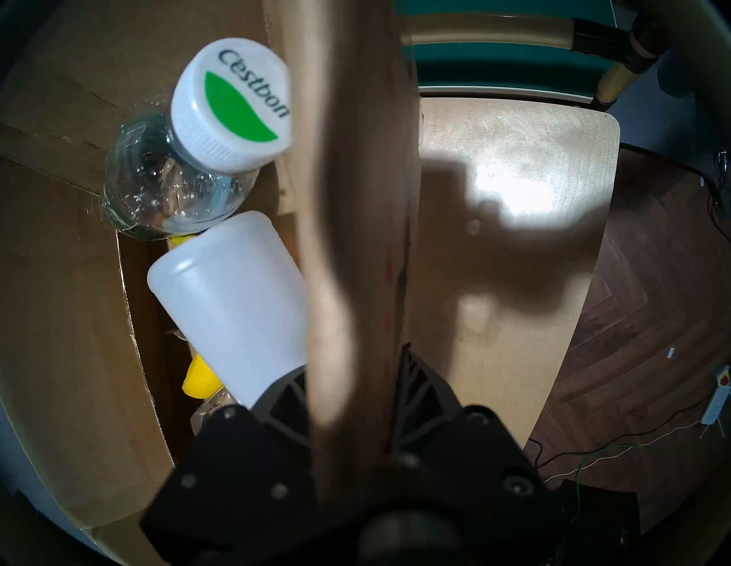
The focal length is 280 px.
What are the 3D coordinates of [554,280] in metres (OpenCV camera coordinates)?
(0.247, -0.004, 0.340)

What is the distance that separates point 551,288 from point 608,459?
1405mm

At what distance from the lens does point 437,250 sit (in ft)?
1.292

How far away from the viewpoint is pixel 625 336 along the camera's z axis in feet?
2.996

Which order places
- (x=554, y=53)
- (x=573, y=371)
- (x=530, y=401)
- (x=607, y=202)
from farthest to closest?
(x=573, y=371)
(x=530, y=401)
(x=607, y=202)
(x=554, y=53)

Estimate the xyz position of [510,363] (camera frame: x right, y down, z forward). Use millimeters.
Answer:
(215, 117, 392)

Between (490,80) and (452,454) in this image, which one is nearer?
(452,454)

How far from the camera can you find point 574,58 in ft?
0.771

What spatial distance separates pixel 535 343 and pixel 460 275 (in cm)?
14.3

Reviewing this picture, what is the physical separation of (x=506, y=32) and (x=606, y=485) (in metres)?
1.876

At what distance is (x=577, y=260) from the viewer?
32.1 centimetres

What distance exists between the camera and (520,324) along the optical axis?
372mm

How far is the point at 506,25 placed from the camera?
0.182m

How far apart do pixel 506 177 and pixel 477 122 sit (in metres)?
0.080

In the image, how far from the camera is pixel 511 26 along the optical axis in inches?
7.12

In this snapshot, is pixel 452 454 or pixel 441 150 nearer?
pixel 452 454

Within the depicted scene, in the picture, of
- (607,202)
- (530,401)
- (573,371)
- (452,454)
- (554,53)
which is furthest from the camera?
(573,371)

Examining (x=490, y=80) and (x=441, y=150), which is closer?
(x=490, y=80)

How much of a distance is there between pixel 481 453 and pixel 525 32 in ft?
0.962

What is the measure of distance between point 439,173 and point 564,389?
1186mm

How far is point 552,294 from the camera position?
1.132 feet

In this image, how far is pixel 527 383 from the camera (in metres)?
0.388

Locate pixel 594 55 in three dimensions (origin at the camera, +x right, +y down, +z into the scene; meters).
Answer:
(0.197, -0.197, 0.171)
